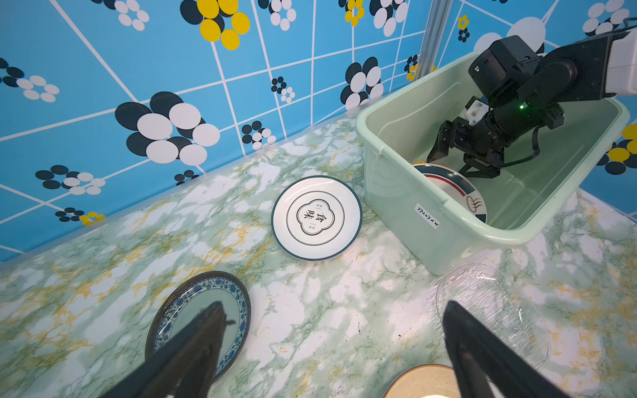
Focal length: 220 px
In image terms, the vertical direction the plastic bin at <399, 123> must move to reach the small white plate at <317, 213> is down.
Horizontal move in the image needed to bring the plastic bin at <399, 123> to the blue-patterned plate at <213, 286>: left.
In the photo, the blue-patterned plate at <213, 286> appears, relative to the small white plate at <317, 213>, more to the left.
